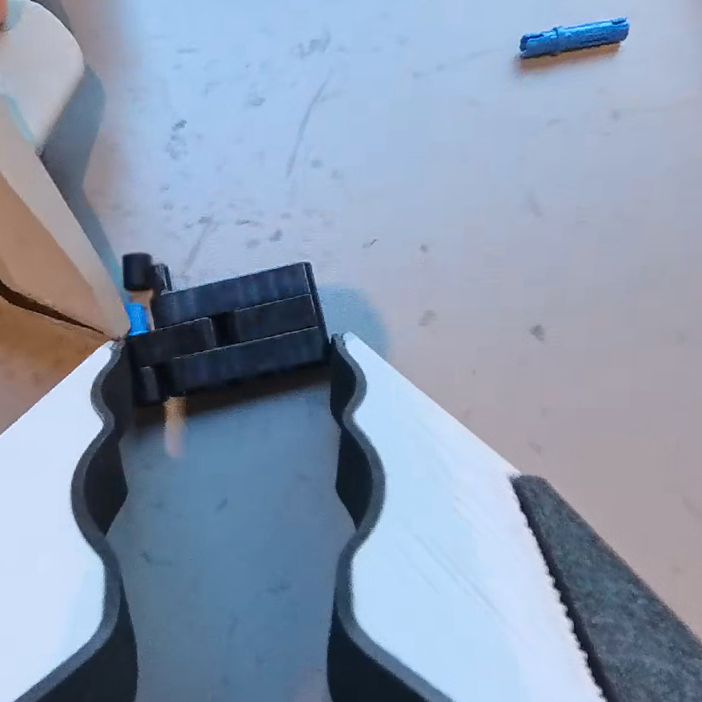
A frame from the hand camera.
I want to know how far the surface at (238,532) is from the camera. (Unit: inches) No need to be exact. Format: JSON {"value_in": 6}
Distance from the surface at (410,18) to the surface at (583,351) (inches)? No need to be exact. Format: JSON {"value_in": 4}
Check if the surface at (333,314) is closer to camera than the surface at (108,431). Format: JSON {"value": false}
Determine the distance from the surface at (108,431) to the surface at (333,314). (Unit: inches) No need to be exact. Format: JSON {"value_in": 3}
